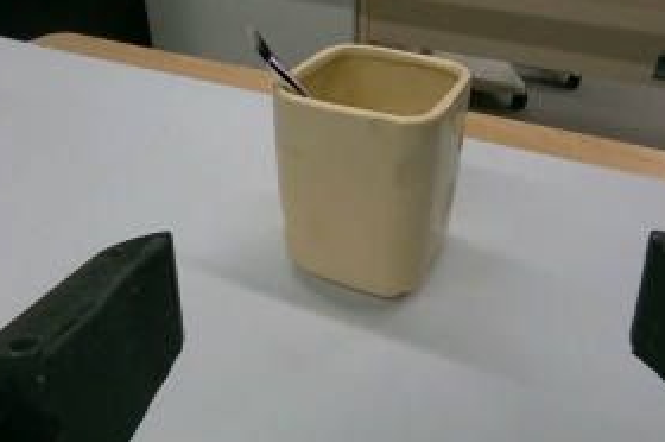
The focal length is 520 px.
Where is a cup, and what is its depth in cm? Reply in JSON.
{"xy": [369, 136], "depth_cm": 21.8}
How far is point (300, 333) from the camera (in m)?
0.259
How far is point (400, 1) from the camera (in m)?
1.438
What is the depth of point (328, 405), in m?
0.227
